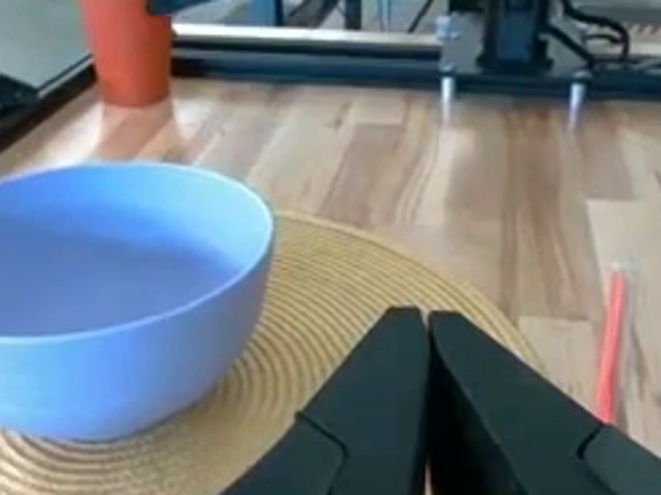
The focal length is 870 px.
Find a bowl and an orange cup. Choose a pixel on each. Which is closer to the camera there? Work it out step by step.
Bowl: pixel (70, 282), depth ≈ 39.7 cm
Orange cup: pixel (129, 36), depth ≈ 69.0 cm
Compare the depths: 39.7 < 69.0
Closer: bowl
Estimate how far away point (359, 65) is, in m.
0.78
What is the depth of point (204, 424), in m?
0.35
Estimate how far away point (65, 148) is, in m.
0.63
